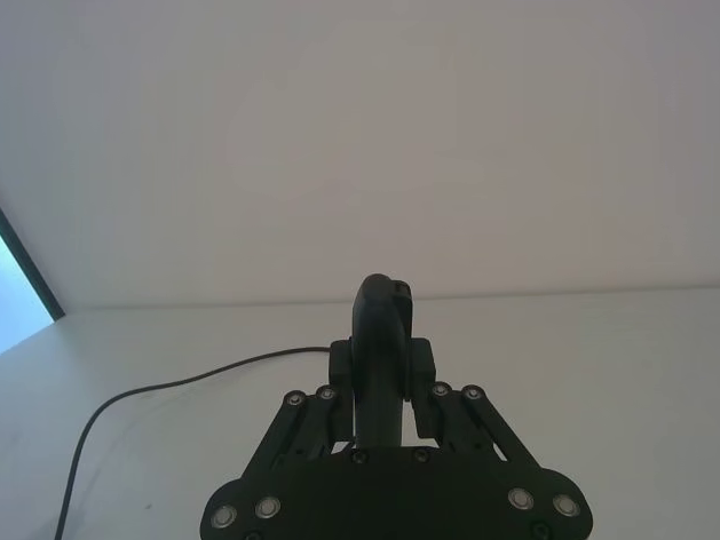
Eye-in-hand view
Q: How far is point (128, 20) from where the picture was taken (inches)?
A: 21.5 inches
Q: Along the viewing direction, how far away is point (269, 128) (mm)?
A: 549 millimetres
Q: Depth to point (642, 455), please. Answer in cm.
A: 32.1 centimetres
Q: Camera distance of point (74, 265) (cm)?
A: 81.4 centimetres
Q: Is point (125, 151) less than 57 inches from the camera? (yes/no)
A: Yes
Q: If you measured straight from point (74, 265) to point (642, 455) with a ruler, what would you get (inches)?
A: 34.9 inches
